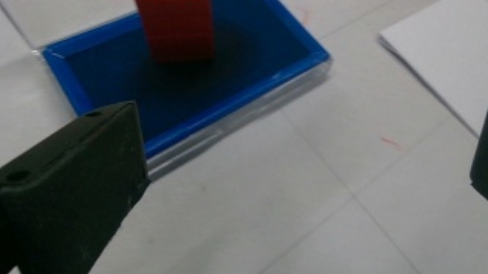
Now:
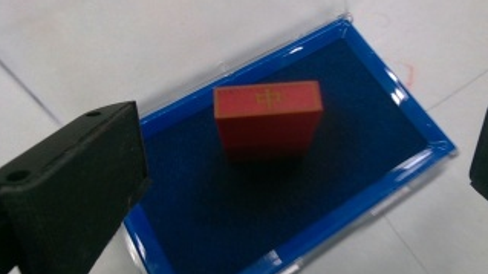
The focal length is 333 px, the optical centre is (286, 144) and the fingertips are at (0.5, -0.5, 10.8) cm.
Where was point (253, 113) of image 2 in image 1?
out of view
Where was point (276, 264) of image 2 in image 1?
[190, 127]
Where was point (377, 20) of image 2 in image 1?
out of view
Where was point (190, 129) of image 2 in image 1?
[125, 42]
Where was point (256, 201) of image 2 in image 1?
[176, 88]
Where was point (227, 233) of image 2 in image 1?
[152, 109]
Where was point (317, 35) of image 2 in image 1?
out of view
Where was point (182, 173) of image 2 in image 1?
[117, 70]
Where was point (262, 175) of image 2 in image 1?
[181, 72]
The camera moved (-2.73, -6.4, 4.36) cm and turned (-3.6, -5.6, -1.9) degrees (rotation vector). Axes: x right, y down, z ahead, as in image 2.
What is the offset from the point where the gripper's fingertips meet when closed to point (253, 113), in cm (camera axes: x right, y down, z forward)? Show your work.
In image 1: out of view, so can't triangulate
Depth by eye ≈ 10.1 cm
Right of the camera = (x - centre x) · depth / focal length = (253 - 286) · 10.1 / 333 = -1.0 cm
Down from the camera = (y - centre y) · depth / focal length = (113 - 144) · 10.1 / 333 = -0.9 cm
From the fingertips = (right, down, depth) - fingertips = (-1.0, -0.9, 10.1) - (0.5, -0.5, 10.8) = (-1.5, -0.4, -0.7) cm
Would the fingertips close on that exact spot? yes
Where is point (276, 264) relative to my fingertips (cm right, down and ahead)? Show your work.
In image 1: (190, 127)
Lens distortion: small
With the camera's turn undone = (190, 127) rotated by (3.6, 5.6, 1.9) degrees = (225, 104)
Disparity in y = 104 - 264 = -160 px
Pixels from centre = 104 - 144 = -40 px
Depth = (focal length · move down - pixels from centre · move ahead) / disparity = (333 · (-6.4) - (-40) · 4.36) / (-160) = (-2131.2 - (-174.4)) / (-160) = -1956.8 / (-160) = 12.2 cm
Right of the camera = (x - centre x) · depth / focal length = (276 - 286) · 12.2 / 333 = -0.4 cm
Down from the camera = (y - centre y) · depth / focal length = (264 - 144) · 12.2 / 333 = 4.4 cm
From the fingertips = (right, down, depth) - fingertips = (-0.4, 4.4, 12.2) - (0.5, -0.5, 10.8) = (-0.9, 4.9, 1.4) cm
Would the fingertips close on that exact spot? no
